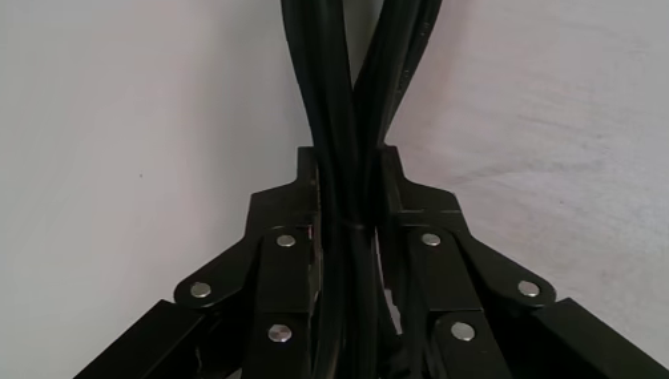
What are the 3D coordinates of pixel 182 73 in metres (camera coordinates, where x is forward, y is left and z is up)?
(0.200, 0.053, 0.041)

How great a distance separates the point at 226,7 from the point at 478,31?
0.268 ft

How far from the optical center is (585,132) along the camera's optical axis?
0.518 ft

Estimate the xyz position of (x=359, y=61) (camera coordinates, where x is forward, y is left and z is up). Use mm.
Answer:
(173, -8, 39)

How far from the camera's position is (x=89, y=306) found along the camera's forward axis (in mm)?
249

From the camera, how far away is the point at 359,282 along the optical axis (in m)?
0.155

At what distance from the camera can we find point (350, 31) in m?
0.172

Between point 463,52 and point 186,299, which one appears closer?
point 186,299

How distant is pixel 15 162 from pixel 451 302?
21.3 centimetres

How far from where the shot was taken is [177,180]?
0.213 m

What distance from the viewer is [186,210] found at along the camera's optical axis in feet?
0.708

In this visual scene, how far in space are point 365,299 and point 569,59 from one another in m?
0.084

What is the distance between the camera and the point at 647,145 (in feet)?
0.503

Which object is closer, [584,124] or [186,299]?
[186,299]

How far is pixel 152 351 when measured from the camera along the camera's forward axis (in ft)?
0.302

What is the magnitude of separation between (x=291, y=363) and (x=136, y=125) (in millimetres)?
151

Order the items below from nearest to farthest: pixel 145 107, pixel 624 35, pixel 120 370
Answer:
pixel 120 370
pixel 624 35
pixel 145 107

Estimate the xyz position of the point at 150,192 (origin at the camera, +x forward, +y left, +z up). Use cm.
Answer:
(22.0, 7.0, -0.1)

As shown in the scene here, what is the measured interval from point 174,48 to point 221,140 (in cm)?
3.6

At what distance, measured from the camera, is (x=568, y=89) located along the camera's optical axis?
0.156m

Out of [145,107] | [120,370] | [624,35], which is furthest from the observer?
[145,107]

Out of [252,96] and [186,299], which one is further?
[252,96]

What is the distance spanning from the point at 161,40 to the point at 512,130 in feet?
0.399
